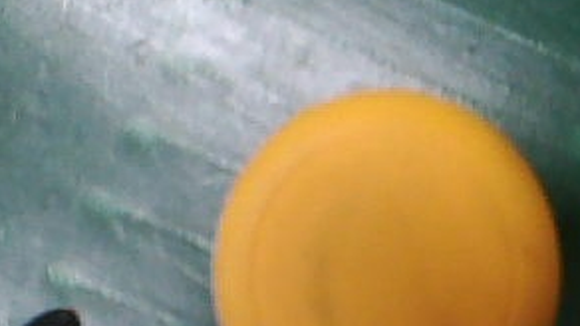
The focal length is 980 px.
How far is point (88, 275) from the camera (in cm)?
18.1
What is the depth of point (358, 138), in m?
0.12
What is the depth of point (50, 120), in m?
0.18
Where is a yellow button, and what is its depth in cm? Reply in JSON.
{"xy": [386, 265], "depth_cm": 11.4}
